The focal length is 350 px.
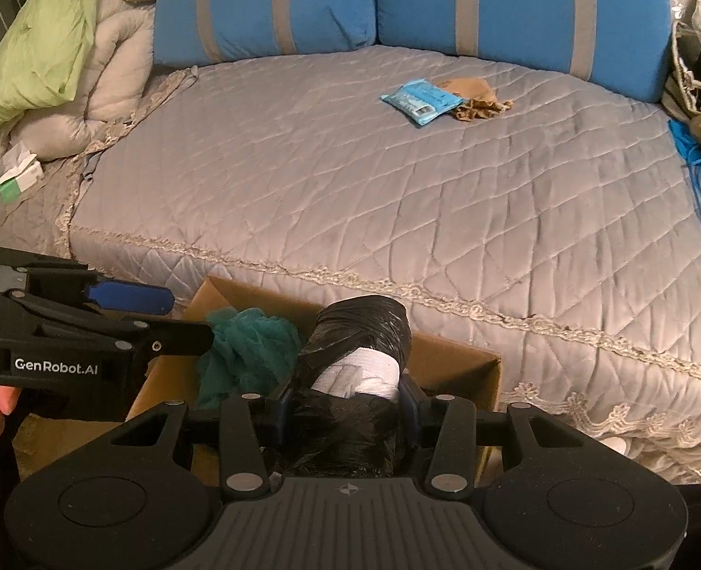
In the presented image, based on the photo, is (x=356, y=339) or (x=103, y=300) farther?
(x=103, y=300)

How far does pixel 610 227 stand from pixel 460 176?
0.173 metres

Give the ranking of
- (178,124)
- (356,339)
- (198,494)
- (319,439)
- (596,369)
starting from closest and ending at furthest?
(198,494) < (319,439) < (356,339) < (596,369) < (178,124)

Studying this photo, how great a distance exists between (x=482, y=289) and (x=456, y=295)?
0.93 inches

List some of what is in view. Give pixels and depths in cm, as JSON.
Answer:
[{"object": "cardboard box", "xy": [451, 362], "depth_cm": 24.1}, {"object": "bed", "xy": [353, 185], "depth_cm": 36.6}, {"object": "pouch", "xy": [474, 98], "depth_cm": 43.2}, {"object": "cloth", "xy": [251, 344], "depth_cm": 25.9}, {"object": "packet", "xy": [421, 98], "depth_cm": 43.4}]

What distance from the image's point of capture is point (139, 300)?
0.641 feet

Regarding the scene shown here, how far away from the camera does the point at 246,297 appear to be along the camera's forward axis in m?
0.299

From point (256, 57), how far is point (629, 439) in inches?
38.88

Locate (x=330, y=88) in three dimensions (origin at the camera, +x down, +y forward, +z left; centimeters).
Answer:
(-33.0, 51.9, 3.3)

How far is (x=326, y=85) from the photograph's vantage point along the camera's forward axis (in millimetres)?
525

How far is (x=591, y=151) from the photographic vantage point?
0.348 m

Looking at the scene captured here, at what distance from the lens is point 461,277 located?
29.2cm

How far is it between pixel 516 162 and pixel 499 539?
39.8 cm

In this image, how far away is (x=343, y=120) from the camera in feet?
1.488

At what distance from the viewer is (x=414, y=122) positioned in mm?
428

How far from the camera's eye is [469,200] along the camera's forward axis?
0.328m

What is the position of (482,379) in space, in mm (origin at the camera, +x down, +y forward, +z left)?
(67, 230, -95)

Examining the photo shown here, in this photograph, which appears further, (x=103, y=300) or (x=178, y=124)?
(x=178, y=124)
